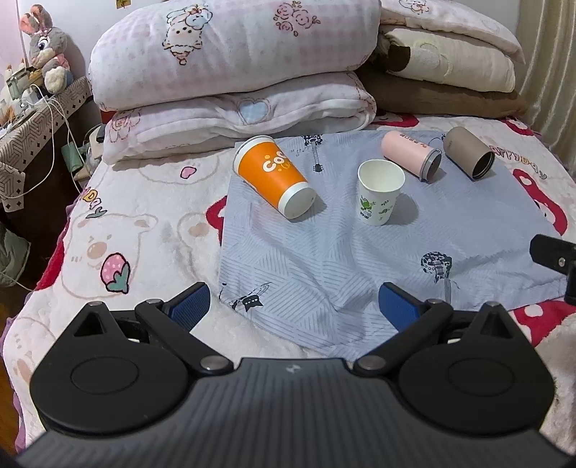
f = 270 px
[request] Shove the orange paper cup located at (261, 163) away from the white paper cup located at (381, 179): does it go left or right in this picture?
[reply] left
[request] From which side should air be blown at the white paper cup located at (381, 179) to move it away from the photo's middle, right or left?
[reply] left
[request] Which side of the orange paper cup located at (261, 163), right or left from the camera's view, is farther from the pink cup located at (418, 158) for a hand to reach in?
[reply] left
